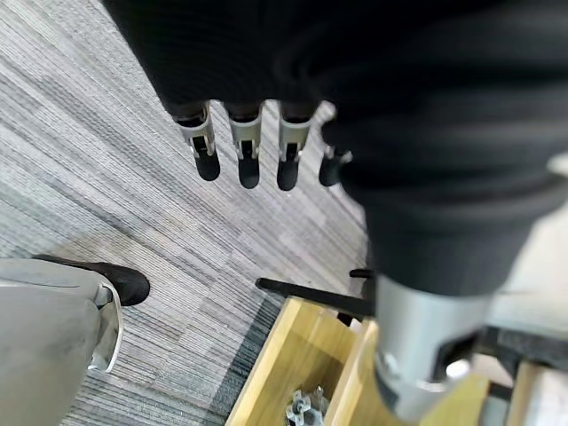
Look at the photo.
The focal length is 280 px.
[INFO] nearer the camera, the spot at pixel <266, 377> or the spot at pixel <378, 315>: The spot at pixel <378, 315>.
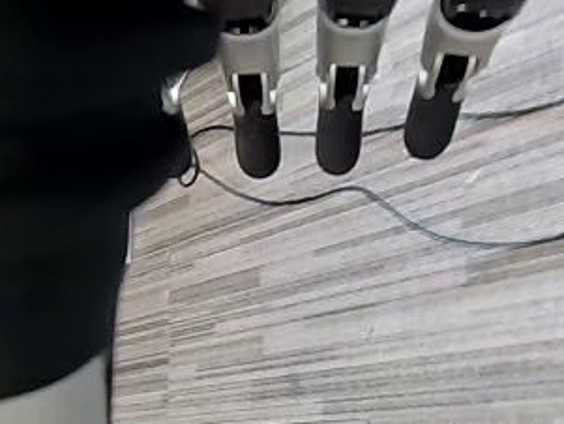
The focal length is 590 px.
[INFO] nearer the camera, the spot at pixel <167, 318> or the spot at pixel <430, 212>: The spot at pixel <430, 212>.
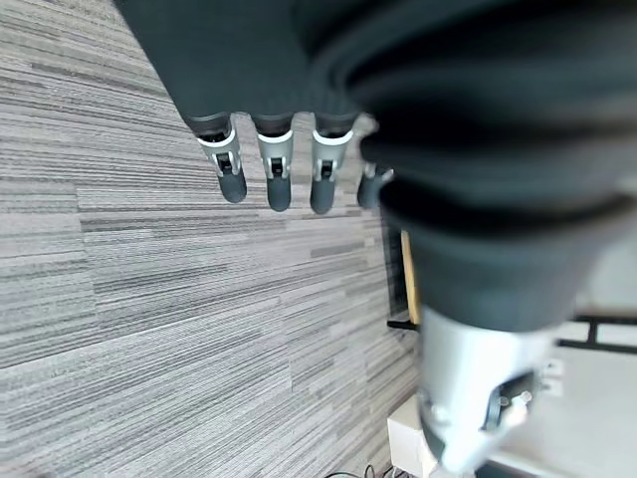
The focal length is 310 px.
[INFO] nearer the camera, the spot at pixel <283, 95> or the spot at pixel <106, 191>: The spot at pixel <283, 95>.
